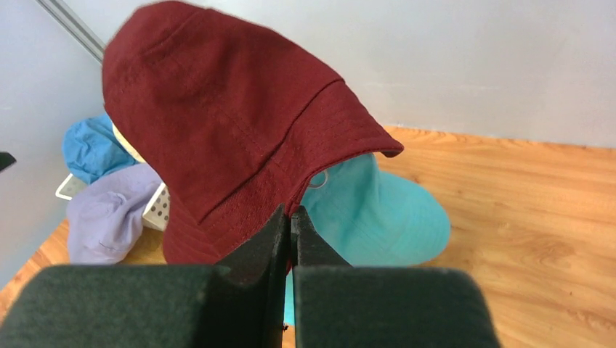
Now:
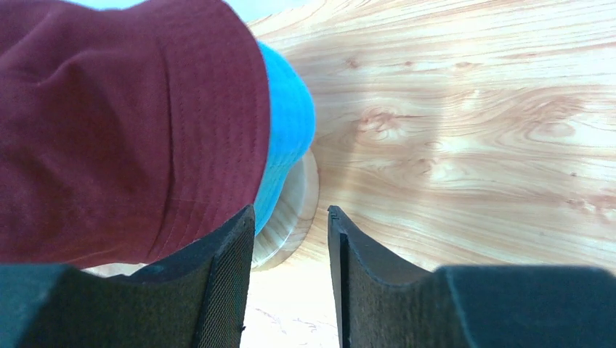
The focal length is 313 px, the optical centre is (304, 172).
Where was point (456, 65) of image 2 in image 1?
[494, 203]
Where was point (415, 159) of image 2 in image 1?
[462, 258]
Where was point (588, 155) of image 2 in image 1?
[579, 283]
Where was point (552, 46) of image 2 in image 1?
[557, 210]
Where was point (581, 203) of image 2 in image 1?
[575, 313]
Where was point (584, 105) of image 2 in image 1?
[576, 251]
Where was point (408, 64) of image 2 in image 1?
[459, 192]
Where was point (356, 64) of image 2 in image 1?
[419, 181]
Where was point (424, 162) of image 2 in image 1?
[468, 262]
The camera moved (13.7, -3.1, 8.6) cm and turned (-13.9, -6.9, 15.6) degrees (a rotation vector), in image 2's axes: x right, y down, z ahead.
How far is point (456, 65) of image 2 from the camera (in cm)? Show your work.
Match in image 1: (494, 203)
Lens distortion: small
Without the rotation = (494, 203) rotated by (13.9, 6.9, -15.6) degrees = (547, 63)
Disparity in x = 547 - 456 = 91 px
Pixels from centre = 547 - 304 = 243 px
Depth = (focal length · move right - pixels from centre · move ahead) / disparity = (313 · 13.7 - 243 · 8.6) / 91 = (4288.1 - 2089.8) / 91 = 2198.3 / 91 = 24.2 cm
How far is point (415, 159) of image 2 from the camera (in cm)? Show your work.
Match in image 1: (462, 258)
Lens distortion: small
Without the rotation = (462, 258) rotated by (13.9, 6.9, -15.6) degrees = (517, 131)
Disparity in x = 517 - 415 = 102 px
Pixels from centre = 517 - 304 = 213 px
Depth = (focal length · move right - pixels from centre · move ahead) / disparity = (313 · 13.7 - 213 · 8.6) / 102 = (4288.1 - 1831.8) / 102 = 2456.3 / 102 = 24.1 cm
